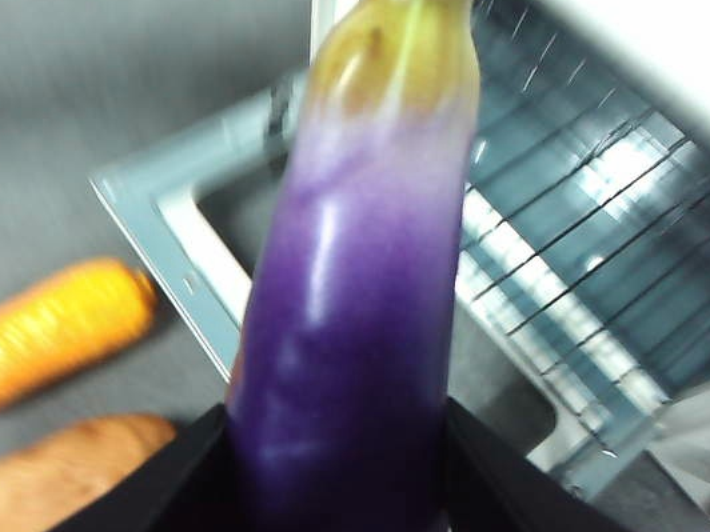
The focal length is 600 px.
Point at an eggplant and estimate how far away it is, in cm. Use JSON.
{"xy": [354, 334], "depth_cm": 9.6}
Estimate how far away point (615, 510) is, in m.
0.33
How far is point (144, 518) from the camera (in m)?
0.08
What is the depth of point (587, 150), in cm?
39.0
